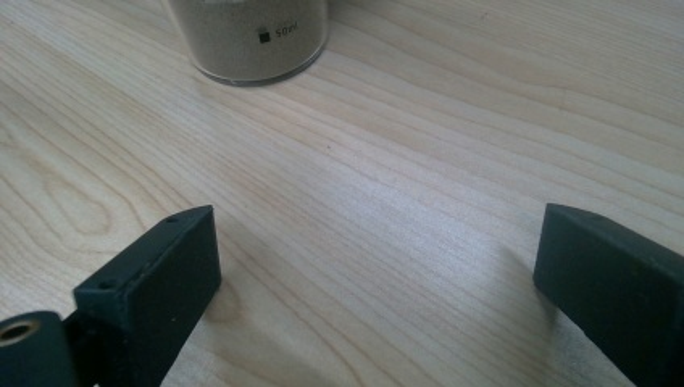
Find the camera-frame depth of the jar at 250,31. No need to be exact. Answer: 14 cm.
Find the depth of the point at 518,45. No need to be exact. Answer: 18 cm.
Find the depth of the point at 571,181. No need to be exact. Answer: 14 cm.
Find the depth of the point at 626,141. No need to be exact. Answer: 15 cm.
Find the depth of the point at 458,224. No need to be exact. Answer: 13 cm.
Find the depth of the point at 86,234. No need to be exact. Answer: 13 cm.
